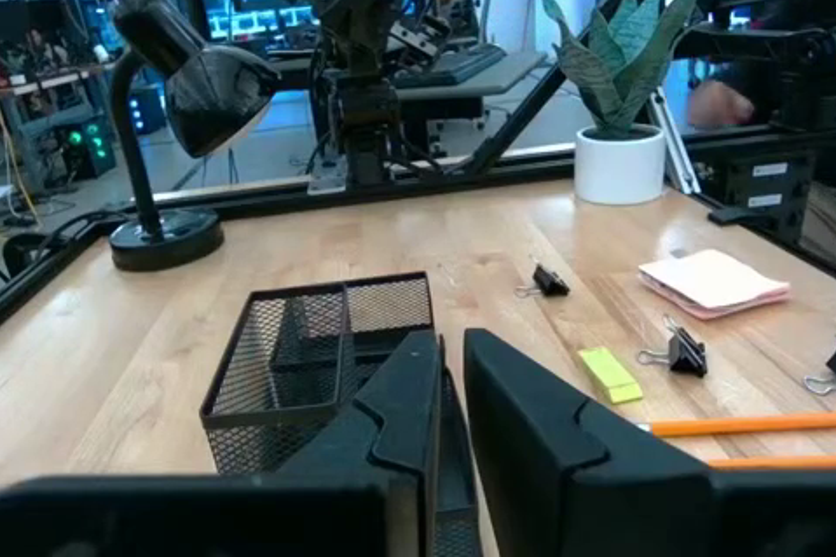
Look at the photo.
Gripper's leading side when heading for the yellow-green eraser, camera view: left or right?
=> Right
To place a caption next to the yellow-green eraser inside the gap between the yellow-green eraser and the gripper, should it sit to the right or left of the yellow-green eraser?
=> Left
